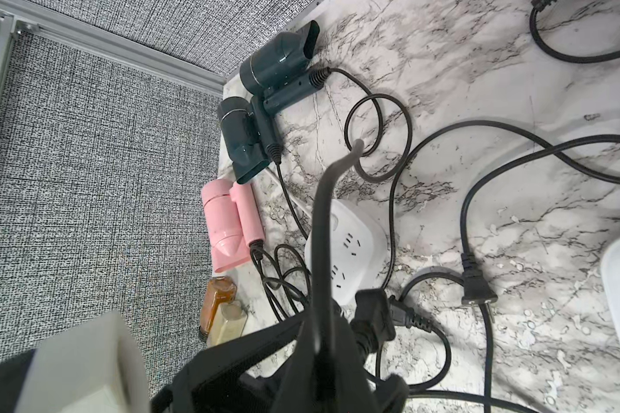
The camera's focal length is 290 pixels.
An arrow drawn on the photo from the black plug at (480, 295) to the white power strip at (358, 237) points which way horizontally, left or right? left
Would the white power strip have to shift left in the image to move horizontally toward the black plug? no
